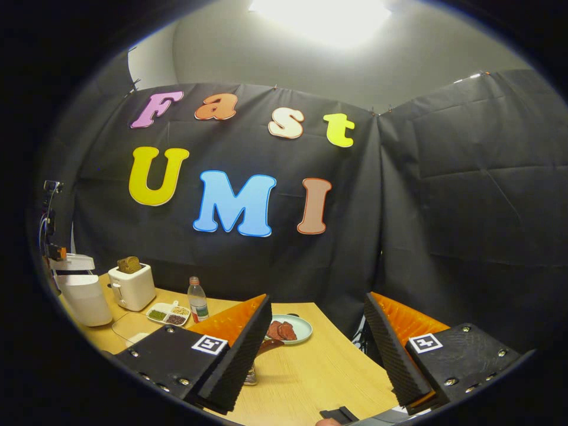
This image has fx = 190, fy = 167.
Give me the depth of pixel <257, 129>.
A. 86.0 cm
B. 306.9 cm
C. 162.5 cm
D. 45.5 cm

A

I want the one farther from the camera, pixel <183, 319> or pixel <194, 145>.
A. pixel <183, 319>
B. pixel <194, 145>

B

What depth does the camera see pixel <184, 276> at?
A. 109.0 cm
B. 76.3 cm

B

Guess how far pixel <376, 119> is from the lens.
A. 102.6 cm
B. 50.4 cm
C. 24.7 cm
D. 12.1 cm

A

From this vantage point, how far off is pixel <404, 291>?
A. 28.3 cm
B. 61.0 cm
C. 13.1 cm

B

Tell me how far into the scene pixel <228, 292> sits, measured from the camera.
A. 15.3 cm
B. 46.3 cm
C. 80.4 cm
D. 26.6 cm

C

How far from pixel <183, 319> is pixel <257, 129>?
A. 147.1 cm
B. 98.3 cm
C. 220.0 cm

B

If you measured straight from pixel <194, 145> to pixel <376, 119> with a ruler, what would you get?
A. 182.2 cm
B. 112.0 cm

B

